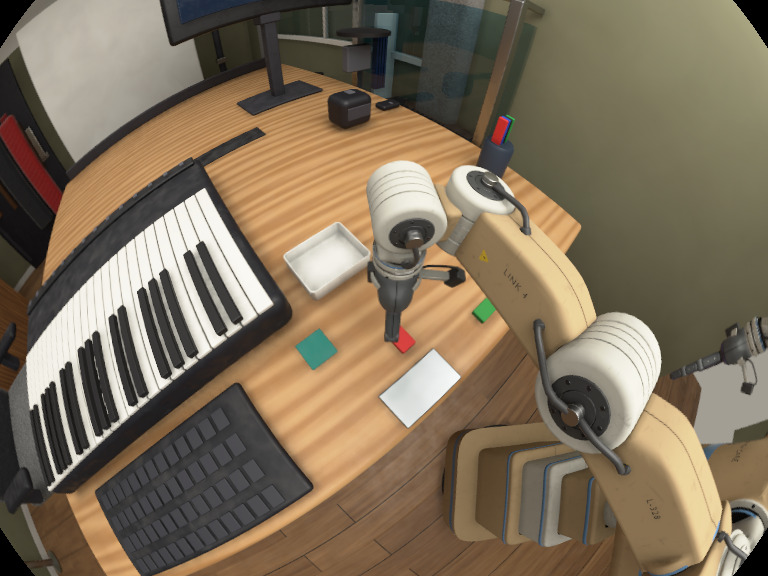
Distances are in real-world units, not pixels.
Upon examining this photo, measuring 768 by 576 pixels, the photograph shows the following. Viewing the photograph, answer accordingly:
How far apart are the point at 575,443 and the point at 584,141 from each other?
3.407ft

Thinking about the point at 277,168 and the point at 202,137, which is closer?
the point at 277,168

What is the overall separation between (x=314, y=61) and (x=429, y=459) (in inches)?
102.87

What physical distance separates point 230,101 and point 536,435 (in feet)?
7.27

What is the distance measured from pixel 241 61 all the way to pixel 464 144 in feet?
9.99

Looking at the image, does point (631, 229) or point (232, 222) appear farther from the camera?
point (631, 229)

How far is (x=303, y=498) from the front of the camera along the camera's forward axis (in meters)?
0.36

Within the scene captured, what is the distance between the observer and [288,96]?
102.0 centimetres

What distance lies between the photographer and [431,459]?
3.426 feet

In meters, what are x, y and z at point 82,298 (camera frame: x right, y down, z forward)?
(-0.762, 0.027, 0.383)

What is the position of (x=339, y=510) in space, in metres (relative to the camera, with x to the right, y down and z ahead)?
(-0.195, 0.973, 0.905)

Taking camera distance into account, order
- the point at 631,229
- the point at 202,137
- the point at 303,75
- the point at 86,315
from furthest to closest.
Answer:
the point at 303,75
the point at 202,137
the point at 631,229
the point at 86,315

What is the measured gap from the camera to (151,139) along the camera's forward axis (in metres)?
0.92

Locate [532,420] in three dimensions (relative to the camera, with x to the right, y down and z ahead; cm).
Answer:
(75.5, 67.3, 113.2)

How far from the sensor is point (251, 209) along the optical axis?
0.66 meters

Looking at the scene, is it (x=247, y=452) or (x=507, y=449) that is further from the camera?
(x=507, y=449)

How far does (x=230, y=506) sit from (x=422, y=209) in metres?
0.55

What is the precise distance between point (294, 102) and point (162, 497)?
4.776 ft

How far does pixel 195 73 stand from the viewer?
57.03 inches

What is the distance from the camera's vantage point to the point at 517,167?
101.8 centimetres

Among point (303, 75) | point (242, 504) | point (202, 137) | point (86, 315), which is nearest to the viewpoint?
point (242, 504)

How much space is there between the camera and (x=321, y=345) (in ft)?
1.62

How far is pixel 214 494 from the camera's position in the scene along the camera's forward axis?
0.32 metres
